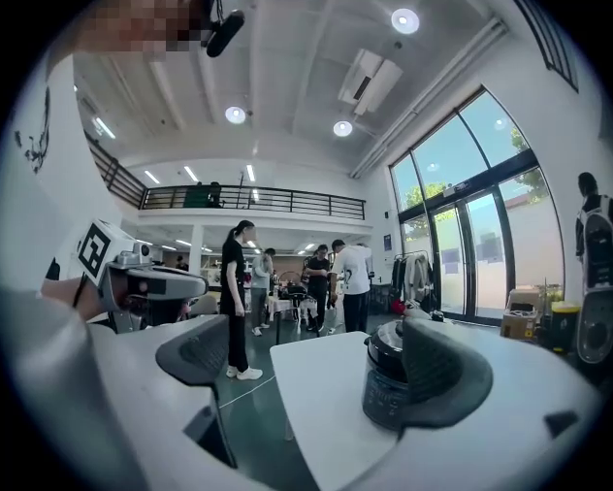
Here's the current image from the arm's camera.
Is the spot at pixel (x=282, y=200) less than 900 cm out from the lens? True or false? True.
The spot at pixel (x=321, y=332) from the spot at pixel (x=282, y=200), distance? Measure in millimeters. 4032 mm
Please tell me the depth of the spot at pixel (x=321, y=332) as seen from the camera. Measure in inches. The spot at pixel (x=321, y=332) sits about 105.6 in away.
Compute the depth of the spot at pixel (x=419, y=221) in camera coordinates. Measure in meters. It's 3.410 m away.
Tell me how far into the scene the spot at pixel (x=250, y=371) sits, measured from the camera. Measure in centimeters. 129.6 cm or so.
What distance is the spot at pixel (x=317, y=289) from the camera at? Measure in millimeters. The camera is 2979 mm from the spot at pixel (x=317, y=289).
